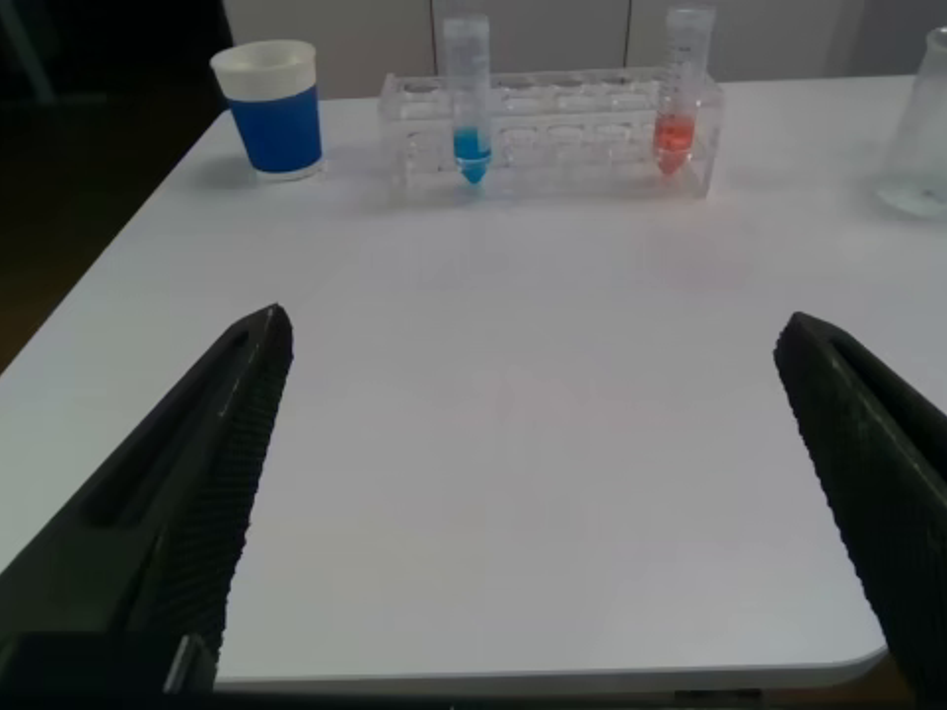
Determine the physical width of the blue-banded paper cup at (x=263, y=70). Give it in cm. 7 centimeters, roughly.
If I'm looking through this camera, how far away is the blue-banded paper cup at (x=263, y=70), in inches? About 18 inches.
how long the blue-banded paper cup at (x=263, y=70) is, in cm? Approximately 10 centimeters.
